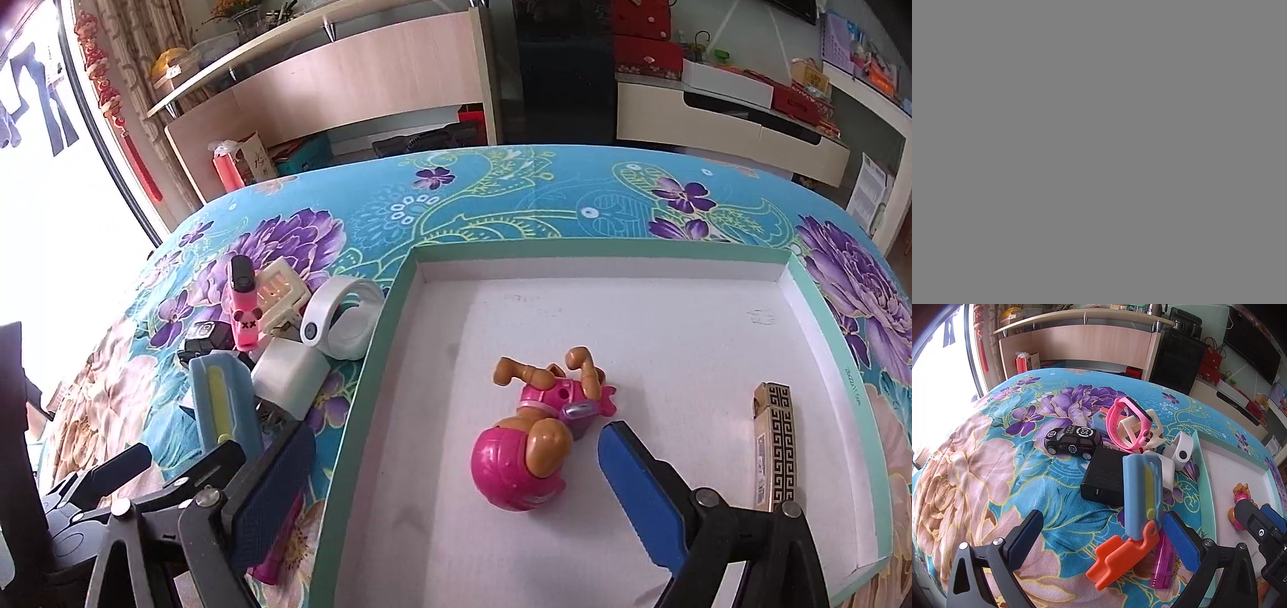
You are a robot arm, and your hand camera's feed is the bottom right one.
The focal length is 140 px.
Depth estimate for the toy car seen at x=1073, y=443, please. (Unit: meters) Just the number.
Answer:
0.159
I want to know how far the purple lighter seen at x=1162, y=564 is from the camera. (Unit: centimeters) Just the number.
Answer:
10.2
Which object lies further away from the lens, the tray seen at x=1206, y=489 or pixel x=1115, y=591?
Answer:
tray seen at x=1206, y=489
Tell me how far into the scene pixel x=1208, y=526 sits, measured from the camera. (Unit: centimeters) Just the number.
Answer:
11.3
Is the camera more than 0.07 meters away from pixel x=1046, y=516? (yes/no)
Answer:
Yes.
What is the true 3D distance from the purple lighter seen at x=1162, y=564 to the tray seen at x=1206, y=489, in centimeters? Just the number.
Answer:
9.9
